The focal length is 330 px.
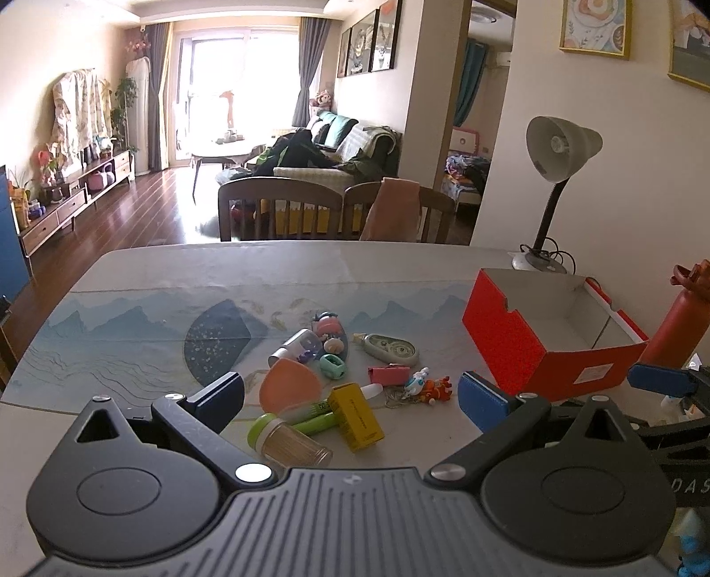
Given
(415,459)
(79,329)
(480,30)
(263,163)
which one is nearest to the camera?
(415,459)

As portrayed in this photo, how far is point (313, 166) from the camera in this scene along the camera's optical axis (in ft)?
7.130

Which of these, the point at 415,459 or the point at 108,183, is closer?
the point at 415,459

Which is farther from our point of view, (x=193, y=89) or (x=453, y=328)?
(x=193, y=89)

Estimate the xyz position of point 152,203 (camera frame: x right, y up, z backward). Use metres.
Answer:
(-2.102, 0.981, -2.962)

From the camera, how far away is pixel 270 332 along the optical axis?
479 millimetres

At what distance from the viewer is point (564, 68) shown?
729 mm

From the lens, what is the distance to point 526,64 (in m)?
0.893

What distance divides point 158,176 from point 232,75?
1.709m

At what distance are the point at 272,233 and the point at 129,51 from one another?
3703mm

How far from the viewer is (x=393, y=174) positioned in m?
2.137

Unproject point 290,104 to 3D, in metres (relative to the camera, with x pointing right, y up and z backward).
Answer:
(-0.843, 2.630, -3.983)

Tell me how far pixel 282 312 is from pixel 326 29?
15.030 ft

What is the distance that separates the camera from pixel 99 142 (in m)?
2.678

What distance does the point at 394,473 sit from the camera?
0.199 ft

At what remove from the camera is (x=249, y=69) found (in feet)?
11.705

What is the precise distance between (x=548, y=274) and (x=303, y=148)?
2.038 metres

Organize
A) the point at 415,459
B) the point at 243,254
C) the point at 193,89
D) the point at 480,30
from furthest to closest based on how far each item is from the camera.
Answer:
the point at 193,89 > the point at 480,30 > the point at 243,254 > the point at 415,459

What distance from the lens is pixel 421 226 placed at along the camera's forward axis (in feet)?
4.175

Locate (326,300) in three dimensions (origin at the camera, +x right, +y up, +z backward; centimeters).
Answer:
(-4.3, -0.8, -56.3)

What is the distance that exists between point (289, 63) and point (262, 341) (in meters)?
4.567

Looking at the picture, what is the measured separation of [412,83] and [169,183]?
317.7 centimetres
